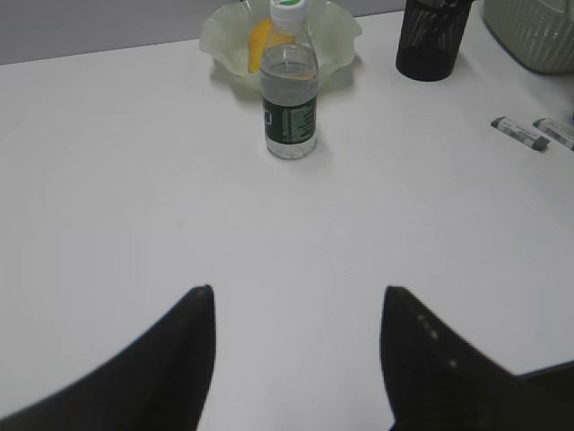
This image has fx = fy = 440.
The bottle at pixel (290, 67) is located 0.34 metres from the end effector's fingertips.
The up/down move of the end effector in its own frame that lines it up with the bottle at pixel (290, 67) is 0.04 metres up.
